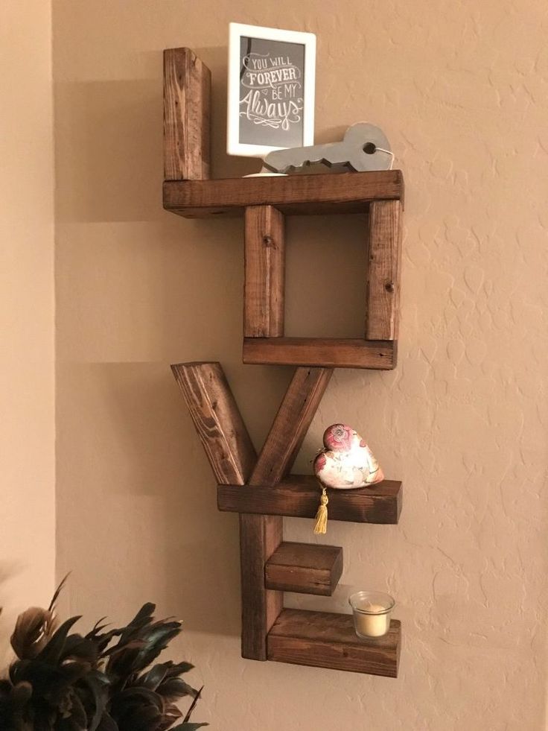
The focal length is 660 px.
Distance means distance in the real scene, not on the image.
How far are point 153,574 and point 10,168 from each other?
75cm

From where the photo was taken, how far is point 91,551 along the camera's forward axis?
4.01 ft

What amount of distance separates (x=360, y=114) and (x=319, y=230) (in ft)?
0.64

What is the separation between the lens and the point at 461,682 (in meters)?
1.07

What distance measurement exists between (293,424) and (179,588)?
406 millimetres

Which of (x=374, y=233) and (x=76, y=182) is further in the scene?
(x=76, y=182)

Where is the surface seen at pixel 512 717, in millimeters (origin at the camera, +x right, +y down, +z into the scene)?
(381, 562, 1051)

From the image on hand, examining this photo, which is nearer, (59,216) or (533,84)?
(533,84)

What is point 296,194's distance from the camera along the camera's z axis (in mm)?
979

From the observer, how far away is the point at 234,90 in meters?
1.00

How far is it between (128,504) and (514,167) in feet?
2.84

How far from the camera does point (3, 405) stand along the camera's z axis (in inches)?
43.2

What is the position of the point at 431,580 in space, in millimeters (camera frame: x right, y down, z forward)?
(257, 350, 1074)

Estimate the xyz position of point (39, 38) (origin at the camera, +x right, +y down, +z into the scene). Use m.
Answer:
(-0.41, -0.57, 1.16)

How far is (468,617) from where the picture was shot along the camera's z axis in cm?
106

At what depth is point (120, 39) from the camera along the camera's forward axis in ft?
3.80

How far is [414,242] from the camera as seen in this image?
3.45ft

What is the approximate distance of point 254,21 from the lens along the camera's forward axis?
3.61ft

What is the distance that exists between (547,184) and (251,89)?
1.56 ft

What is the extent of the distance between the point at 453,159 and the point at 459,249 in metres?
0.14

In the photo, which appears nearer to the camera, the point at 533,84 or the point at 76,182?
the point at 533,84
